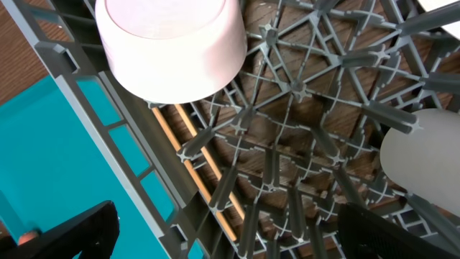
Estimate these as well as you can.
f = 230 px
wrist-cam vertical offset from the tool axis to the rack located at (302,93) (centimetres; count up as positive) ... 1
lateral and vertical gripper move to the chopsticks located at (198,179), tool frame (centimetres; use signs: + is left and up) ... (3, -9)
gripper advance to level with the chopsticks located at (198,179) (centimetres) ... 15
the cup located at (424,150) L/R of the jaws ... right
